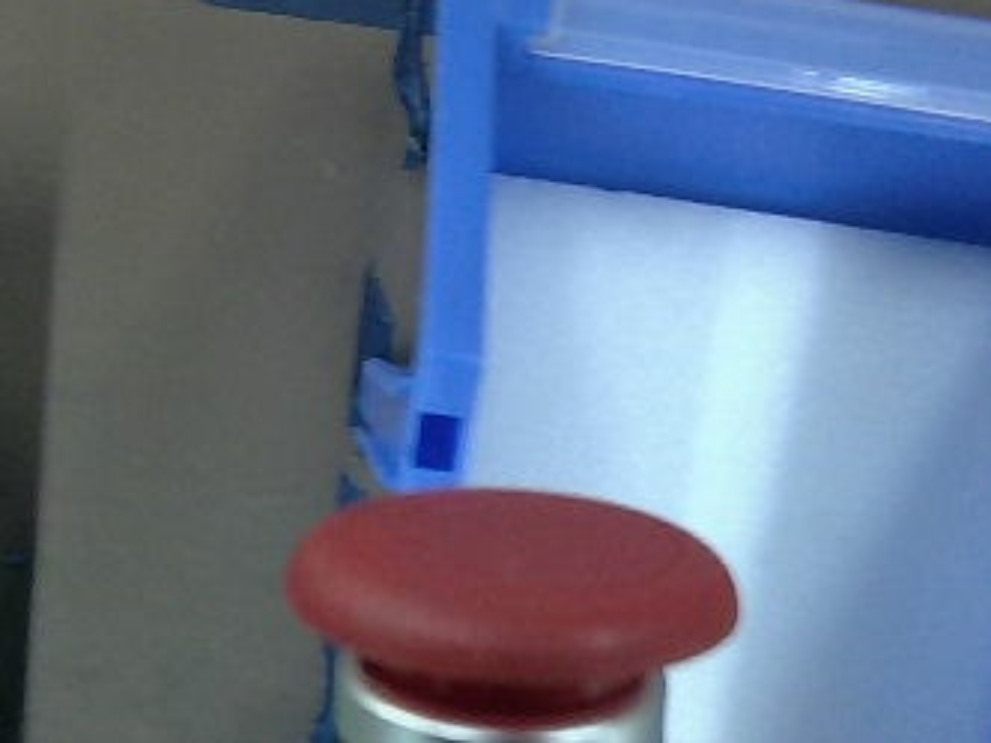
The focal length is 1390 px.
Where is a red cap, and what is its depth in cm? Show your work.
Position in the image: (520, 607)
Edge pixels: (287, 580), (729, 629)
Apparent size = sqrt((729 - 287)**2 + (629 - 580)**2) = 445 px
Actual size ~ 4.2 cm
Depth = focal length * actual size / apparent size = 1390 * 4.2 / 445 = 13.1 cm
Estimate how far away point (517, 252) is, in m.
0.35
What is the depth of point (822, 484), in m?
0.37
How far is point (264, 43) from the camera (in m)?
0.37
